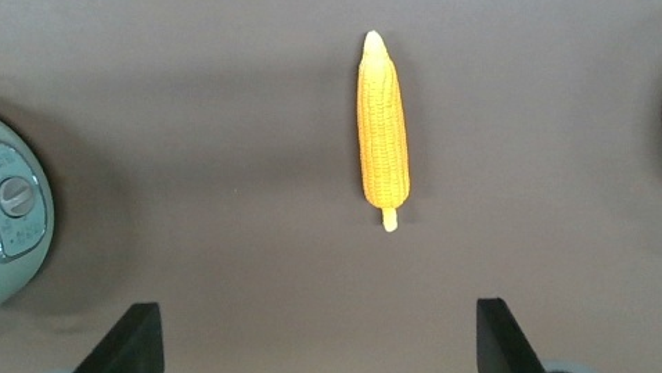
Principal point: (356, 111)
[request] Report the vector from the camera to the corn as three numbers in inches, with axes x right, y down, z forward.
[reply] (1.0, 1.3, 21.4)
